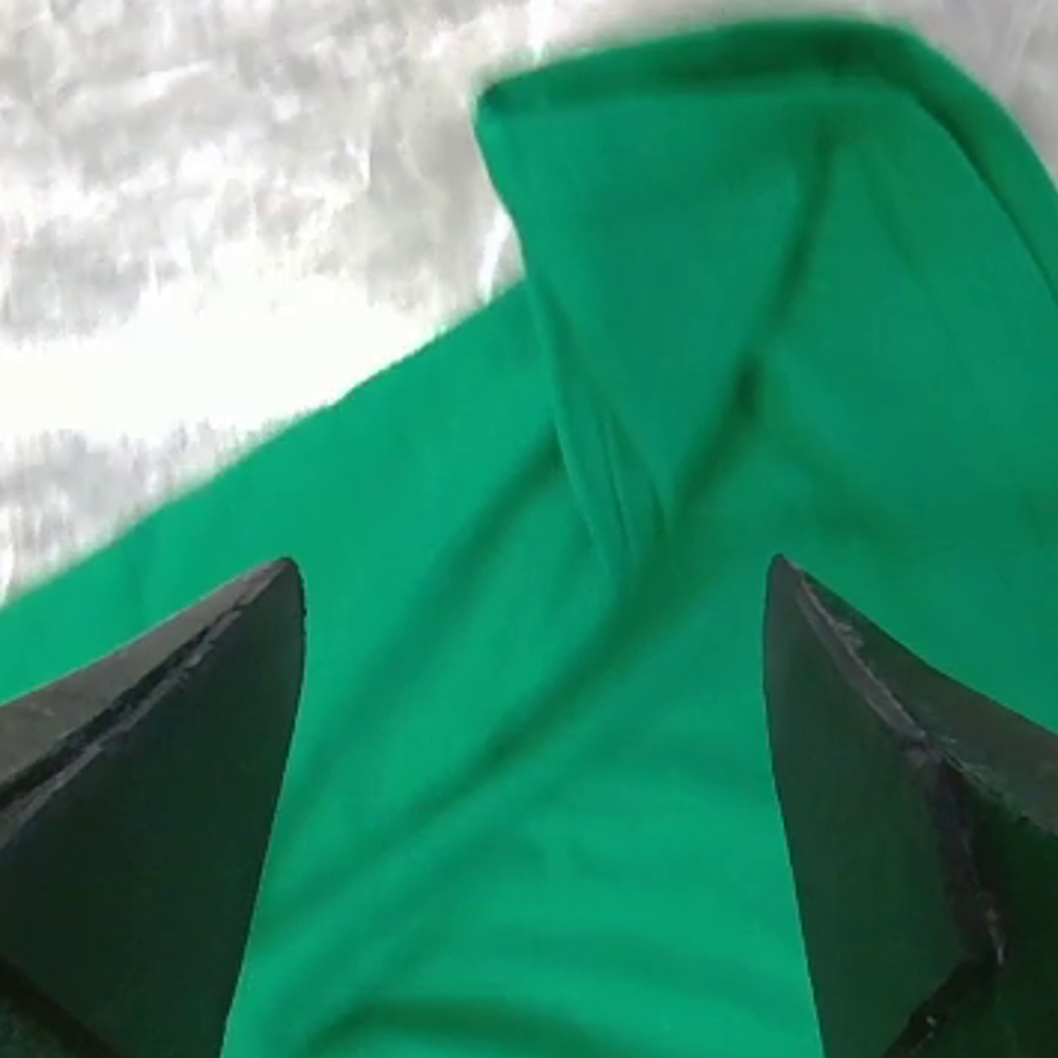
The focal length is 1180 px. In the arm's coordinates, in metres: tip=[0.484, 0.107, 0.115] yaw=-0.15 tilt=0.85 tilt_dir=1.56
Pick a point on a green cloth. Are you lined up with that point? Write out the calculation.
Green cloth: pixel (806, 332)
Going straight down, the gripper lands at: (608, 528)
Offset right in the picture ≈ 0.038 m
Offset up in the picture ≈ 0.038 m
Picture right, in the arm's axes = (cos(yaw), sin(yaw)) = (cos(-0.15), sin(-0.15)) = (0.989, -0.149)
Picture up, in the arm's axes = (-sin(yaw), cos(yaw)) = (0.149, 0.989)
Move = offset right · picture right + offset up · picture up = 0.038 · (0.989, -0.149) + 0.038 · (0.149, 0.989) = (0.043, 0.032) m
New position = tip + move = (0.484, 0.107) + (0.043, 0.032) = (0.527, 0.139) m
Distance to move = √(0.043² + 0.032²) = 0.054 m
Lined up (within 0.02 m)? 0.054 ≥ 0.02, so no
